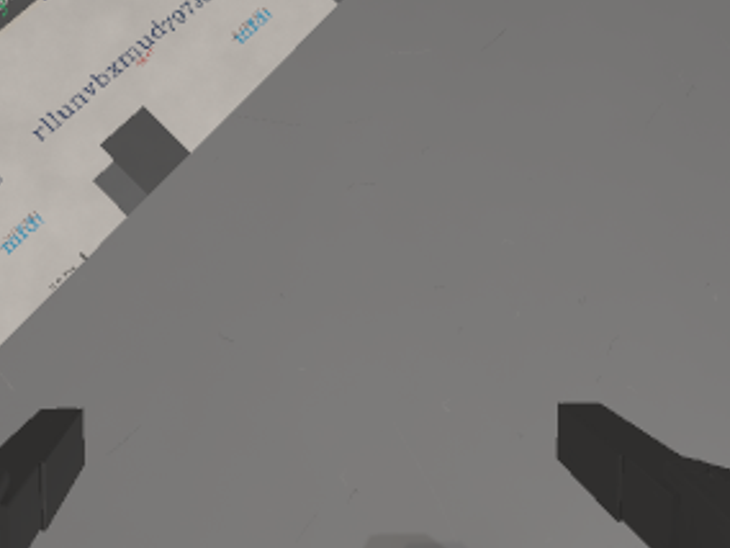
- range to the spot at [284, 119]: 25.2 centimeters
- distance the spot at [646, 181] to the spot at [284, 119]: 14.1 centimeters
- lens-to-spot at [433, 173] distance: 26.1 centimeters
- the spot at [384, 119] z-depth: 25.9 centimeters
